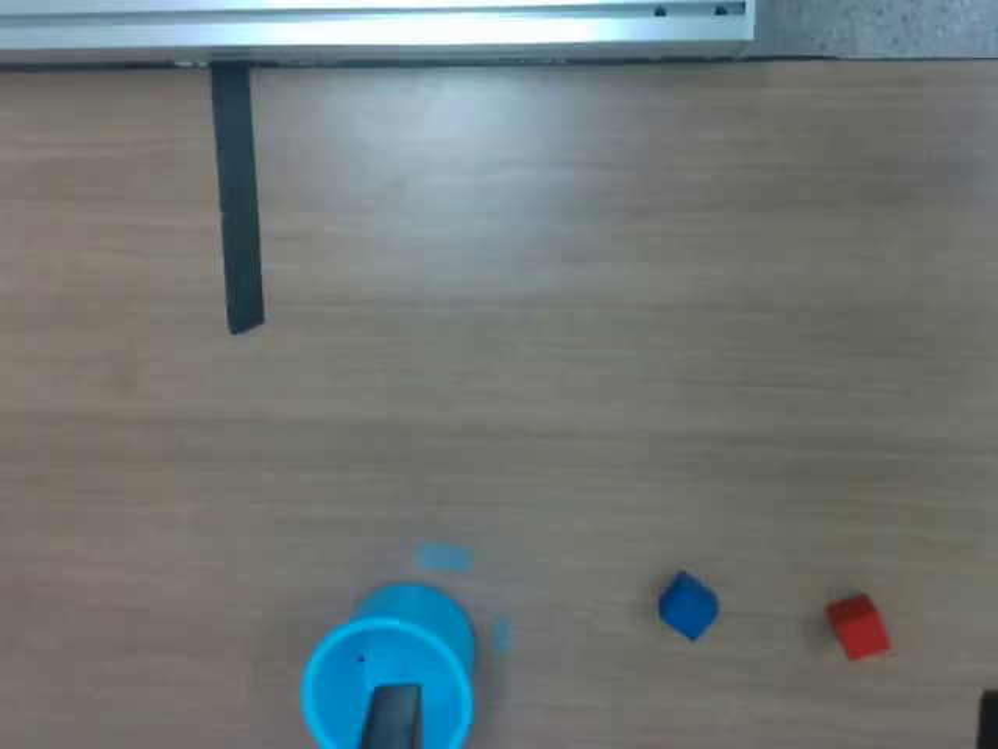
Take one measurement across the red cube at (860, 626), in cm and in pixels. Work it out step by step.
True span ≈ 2.7 cm
Edge pixels: (836, 636), (881, 619)
Span in pixels = √((881 − 836)² + (636 − 619)²) = 48 px
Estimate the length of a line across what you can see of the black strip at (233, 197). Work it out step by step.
True span ≈ 2.4 cm
Edge pixels: (218, 199), (257, 196)
Span in pixels = √((257 − 218)² + (199 − 196)²) = 39 px
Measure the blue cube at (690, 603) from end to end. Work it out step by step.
True span ≈ 3.3 cm
Edge pixels: (671, 628), (705, 585)
Span in pixels = √((705 − 671)² + (628 − 585)²) = 55 px
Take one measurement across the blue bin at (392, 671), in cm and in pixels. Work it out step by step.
True span ≈ 9.6 cm
Edge pixels: (306, 666), (473, 666)
Span in pixels = 473 − 306 = 167 px
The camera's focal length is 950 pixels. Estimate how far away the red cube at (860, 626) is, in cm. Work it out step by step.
Depth = focal length × true span ÷ span in pixels = 950 × 2.7 ÷ 48 = 53.4 cm
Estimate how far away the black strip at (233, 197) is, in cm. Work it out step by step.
Depth = focal length × true span ÷ span in pixels = 950 × 2.4 ÷ 39 = 58.5 cm
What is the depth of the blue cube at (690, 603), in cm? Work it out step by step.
Depth = focal length × true span ÷ span in pixels = 950 × 3.3 ÷ 55 = 57.0 cm
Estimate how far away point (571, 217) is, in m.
0.56
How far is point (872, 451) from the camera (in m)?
0.57
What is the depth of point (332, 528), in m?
0.61
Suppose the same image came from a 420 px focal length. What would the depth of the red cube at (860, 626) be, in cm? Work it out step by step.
Depth = focal length × true span ÷ span in pixels = 420 × 2.7 ÷ 48 = 23.6 cm
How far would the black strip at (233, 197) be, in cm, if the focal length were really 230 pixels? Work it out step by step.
Depth = focal length × true span ÷ span in pixels = 230 × 2.4 ÷ 39 = 14.2 cm
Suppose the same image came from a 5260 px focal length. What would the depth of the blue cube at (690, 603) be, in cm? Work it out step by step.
Depth = focal length × true span ÷ span in pixels = 5260 × 3.3 ÷ 55 = 315.6 cm
